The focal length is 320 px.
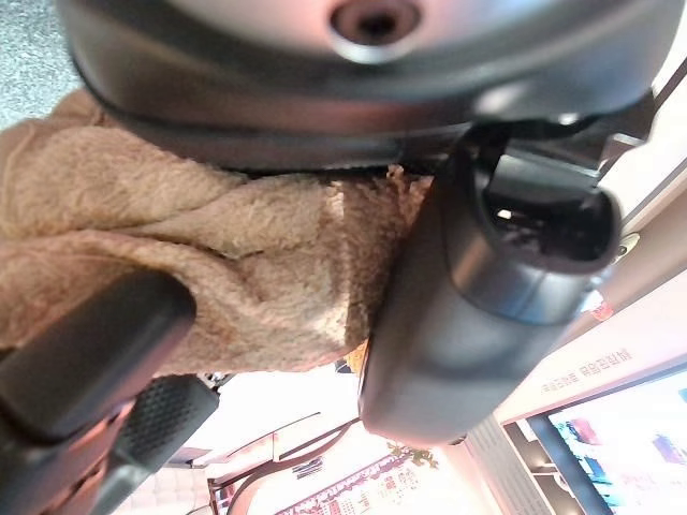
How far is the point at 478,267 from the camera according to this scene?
0.06 m

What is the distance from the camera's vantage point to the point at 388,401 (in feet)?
0.30

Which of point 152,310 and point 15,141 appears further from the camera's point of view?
point 15,141

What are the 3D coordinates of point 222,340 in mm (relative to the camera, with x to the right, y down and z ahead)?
(-35, 18, 83)

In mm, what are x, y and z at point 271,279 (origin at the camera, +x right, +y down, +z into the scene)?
(-22, 2, 81)

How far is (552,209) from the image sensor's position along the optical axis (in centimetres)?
5.9

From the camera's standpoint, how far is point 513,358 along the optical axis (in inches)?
2.65

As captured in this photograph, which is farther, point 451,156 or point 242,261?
point 242,261

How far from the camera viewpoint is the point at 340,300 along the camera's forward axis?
8.2 cm

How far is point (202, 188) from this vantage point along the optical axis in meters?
0.08

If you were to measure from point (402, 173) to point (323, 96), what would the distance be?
41 millimetres

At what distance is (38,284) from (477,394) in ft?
0.35

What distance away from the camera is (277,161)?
67 mm

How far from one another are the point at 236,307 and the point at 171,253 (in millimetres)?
22

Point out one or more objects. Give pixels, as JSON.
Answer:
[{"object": "cloth", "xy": [215, 269]}]

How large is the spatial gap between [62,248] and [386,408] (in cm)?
9.4

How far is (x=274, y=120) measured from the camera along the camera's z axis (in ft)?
0.17
